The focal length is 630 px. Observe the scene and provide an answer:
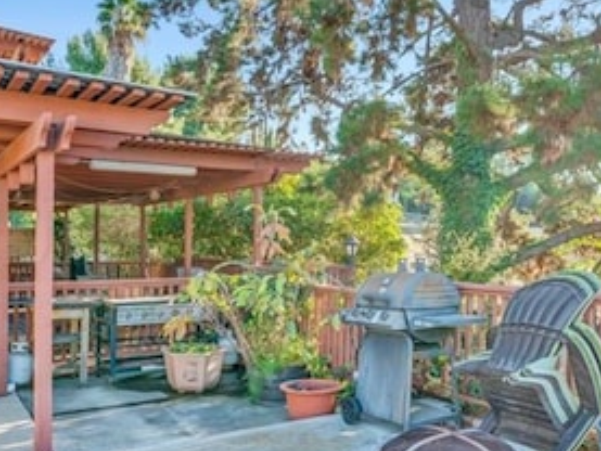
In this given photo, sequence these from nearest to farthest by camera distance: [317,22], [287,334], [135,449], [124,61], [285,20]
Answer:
1. [135,449]
2. [287,334]
3. [317,22]
4. [285,20]
5. [124,61]

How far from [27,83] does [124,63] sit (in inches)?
590

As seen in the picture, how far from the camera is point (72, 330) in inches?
341

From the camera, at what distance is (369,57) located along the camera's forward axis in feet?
35.9

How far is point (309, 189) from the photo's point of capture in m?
11.8

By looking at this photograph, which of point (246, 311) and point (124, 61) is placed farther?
point (124, 61)

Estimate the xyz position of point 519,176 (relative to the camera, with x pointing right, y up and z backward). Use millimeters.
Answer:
(3165, 694, -8824)

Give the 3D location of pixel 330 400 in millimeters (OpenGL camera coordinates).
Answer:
(282, -1538, -5457)

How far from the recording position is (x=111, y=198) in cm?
1308

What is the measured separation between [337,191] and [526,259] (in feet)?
11.1

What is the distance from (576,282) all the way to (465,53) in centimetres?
637

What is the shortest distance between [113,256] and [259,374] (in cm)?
1435

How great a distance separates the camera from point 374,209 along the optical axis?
412 inches

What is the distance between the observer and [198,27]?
37.0ft

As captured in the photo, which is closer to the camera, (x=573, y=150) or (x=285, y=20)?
(x=573, y=150)

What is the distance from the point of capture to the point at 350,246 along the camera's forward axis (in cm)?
851

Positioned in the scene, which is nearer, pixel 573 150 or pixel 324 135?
pixel 573 150

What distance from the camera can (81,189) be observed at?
1196 cm

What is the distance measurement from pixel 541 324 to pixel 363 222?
27.1ft

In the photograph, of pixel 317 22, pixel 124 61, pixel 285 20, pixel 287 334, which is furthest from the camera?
pixel 124 61

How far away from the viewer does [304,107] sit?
39.6 feet

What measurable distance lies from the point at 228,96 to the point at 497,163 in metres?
4.78

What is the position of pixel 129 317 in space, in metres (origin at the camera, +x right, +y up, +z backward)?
(-1.91, -1.05, -7.25)
